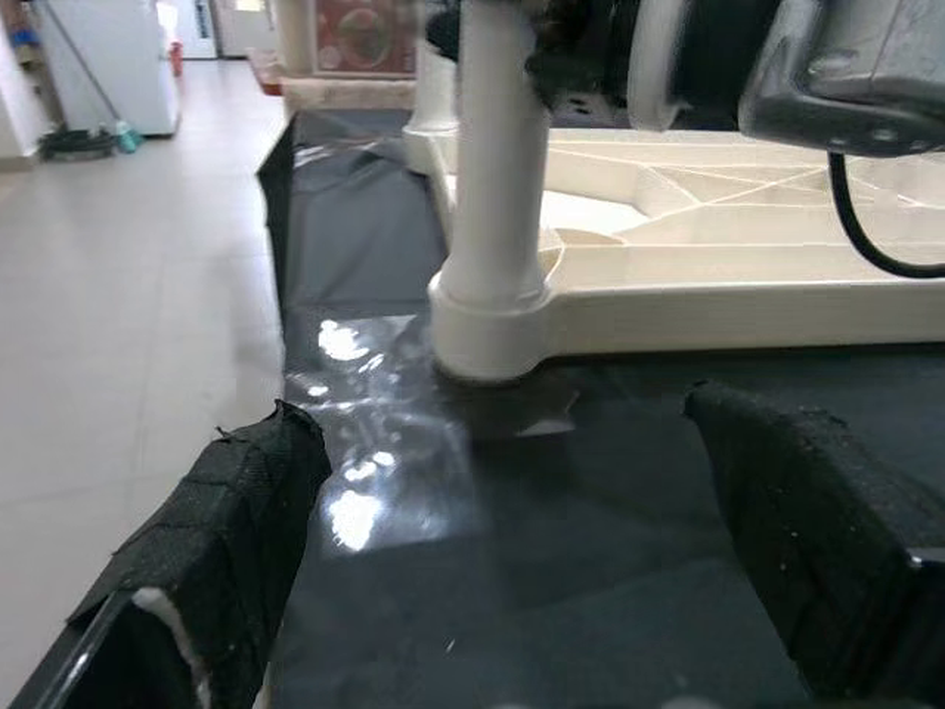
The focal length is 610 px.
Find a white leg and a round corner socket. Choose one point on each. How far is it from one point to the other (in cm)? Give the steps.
White leg: pixel (490, 294), depth ≈ 25.3 cm
Round corner socket: pixel (480, 346), depth ≈ 26.2 cm
Difference in the image plane ≈ 2.2 cm
Depth difference = 26.2 - 25.3 = 0.9 cm
Total distance = sqrt(difference in the image plane^2 + depth difference^2) = sqrt(2.2^2 + 0.9^2) = 2.4 cm
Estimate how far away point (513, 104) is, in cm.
21.2
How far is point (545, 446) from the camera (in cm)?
23.6
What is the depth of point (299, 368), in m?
0.27
